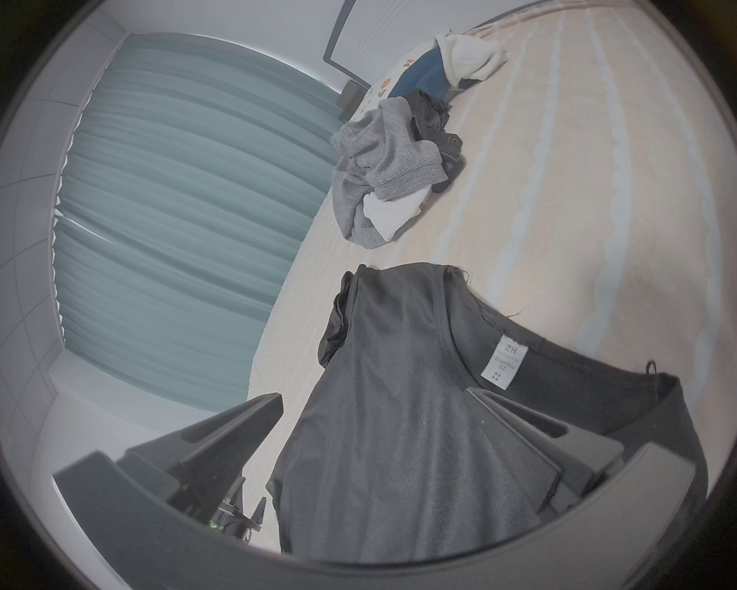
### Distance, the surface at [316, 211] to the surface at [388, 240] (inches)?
~50 inches

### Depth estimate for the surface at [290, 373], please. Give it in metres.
~0.46 metres

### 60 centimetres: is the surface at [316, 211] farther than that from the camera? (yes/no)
Yes

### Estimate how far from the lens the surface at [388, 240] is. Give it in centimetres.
~27 centimetres

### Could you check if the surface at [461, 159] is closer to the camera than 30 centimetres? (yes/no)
Yes

